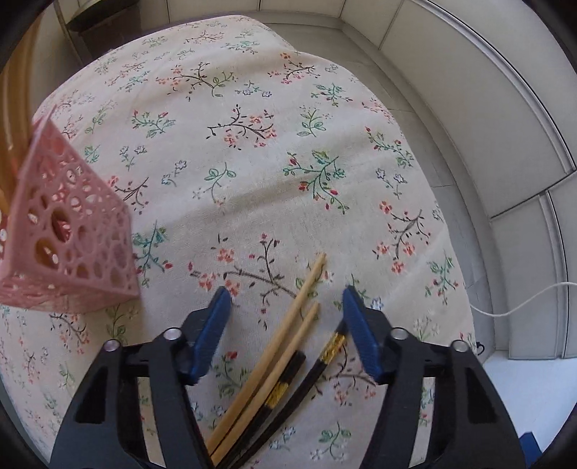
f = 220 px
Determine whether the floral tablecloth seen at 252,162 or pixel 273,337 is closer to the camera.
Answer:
The nearer one is pixel 273,337.
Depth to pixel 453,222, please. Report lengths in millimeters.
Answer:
I'd say 496 mm.
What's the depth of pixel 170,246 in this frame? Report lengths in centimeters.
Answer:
I'd say 13 cm.
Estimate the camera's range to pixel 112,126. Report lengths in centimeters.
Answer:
Approximately 14 cm.
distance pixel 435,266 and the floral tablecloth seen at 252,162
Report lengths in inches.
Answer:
Looks like 6 in.
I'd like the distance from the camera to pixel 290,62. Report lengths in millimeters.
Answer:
The camera is 194 mm from pixel 290,62.
